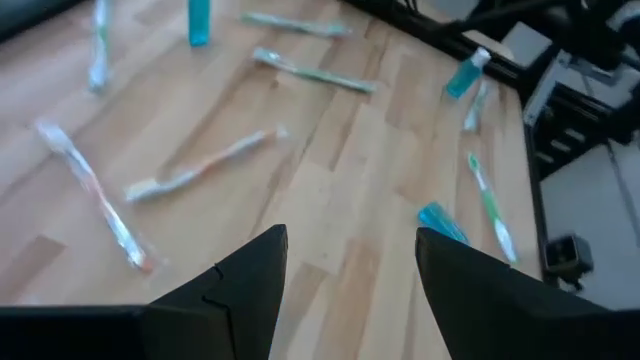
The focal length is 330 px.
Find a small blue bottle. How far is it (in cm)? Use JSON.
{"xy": [196, 38], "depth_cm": 43.1}
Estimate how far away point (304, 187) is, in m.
0.361
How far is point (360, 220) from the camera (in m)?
0.359
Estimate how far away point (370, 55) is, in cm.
51.0
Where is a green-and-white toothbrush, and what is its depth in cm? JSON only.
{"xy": [510, 253], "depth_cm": 39.8}
